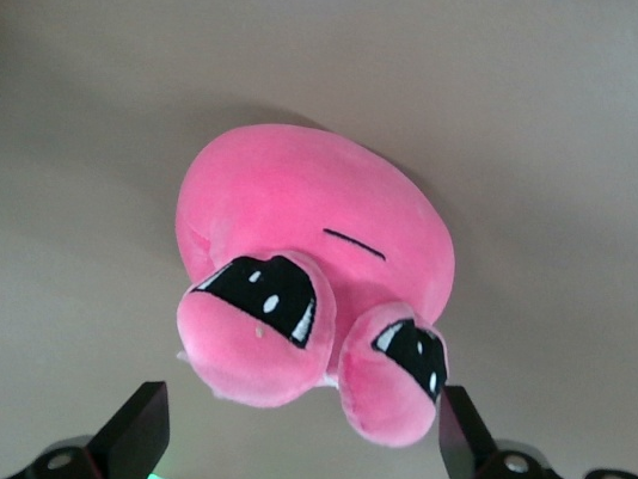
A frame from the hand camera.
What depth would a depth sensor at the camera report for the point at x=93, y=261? Approximately 0.400 meters
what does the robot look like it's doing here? Probably reaching to grasp the plush toy
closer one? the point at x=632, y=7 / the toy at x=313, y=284 The toy at x=313, y=284
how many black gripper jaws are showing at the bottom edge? Two
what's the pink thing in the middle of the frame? It's a soft plush toy with a rounded body and two stubby parts with black and white patches.
